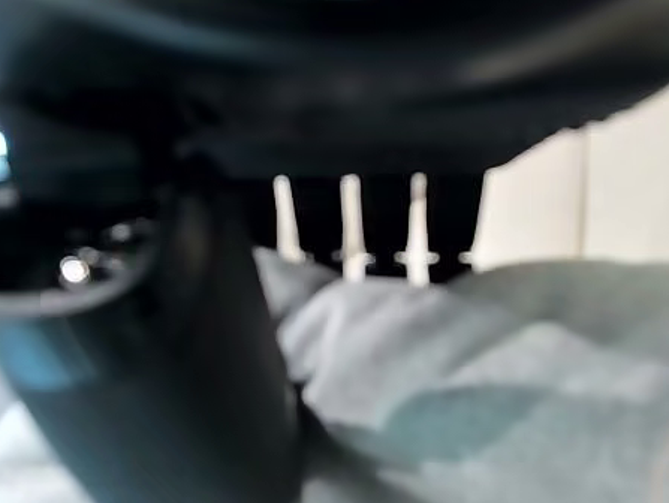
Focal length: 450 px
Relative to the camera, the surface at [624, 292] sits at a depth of 10.5 cm.
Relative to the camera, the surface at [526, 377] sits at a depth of 10.1 cm.
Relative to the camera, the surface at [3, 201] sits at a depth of 6.7 cm.
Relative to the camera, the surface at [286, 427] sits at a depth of 9.1 cm.
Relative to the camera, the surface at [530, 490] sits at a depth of 9.0 cm.
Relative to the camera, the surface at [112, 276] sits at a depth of 6.4 cm.
